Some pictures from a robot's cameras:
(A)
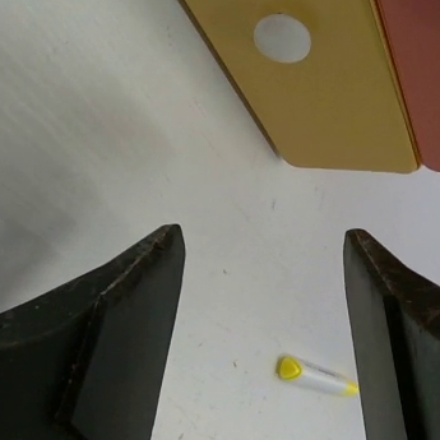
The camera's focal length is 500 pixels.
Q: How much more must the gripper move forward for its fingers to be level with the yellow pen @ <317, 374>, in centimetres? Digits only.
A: 2.7
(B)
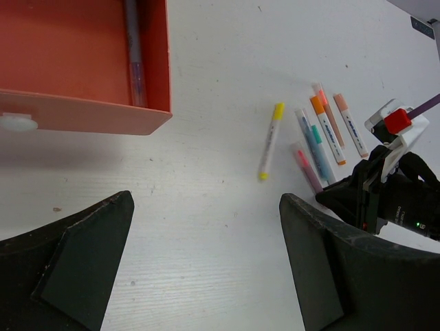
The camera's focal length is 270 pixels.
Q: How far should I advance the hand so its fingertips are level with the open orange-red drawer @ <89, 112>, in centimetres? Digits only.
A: 5.3
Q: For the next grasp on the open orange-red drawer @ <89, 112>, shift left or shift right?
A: left
